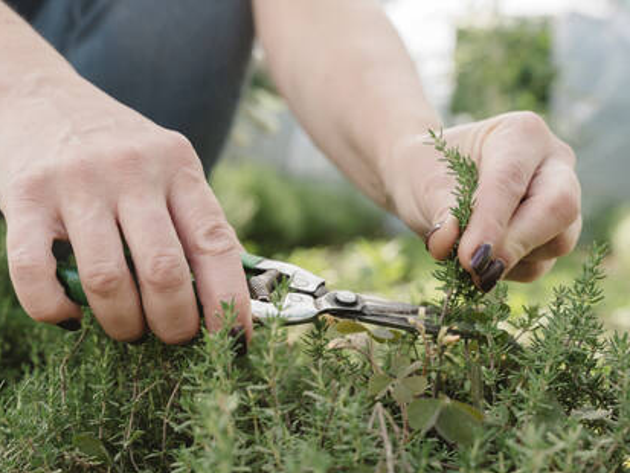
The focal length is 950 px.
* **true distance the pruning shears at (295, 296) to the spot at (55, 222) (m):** 0.116
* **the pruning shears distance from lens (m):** 0.452
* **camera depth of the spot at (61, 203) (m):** 0.418
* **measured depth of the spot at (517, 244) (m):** 0.470
